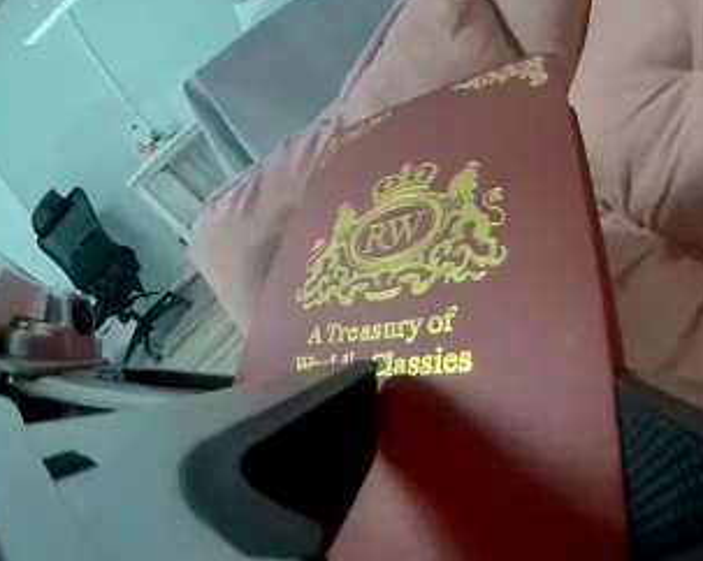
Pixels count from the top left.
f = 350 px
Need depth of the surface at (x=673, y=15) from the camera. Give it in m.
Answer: 0.134 meters
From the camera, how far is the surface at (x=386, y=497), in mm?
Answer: 98 millimeters
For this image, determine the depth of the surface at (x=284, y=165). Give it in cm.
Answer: 31.7 centimeters
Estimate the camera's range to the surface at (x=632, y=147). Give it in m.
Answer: 0.201 meters
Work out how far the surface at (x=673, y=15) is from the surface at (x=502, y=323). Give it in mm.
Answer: 280 millimeters
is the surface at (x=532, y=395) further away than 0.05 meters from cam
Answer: yep
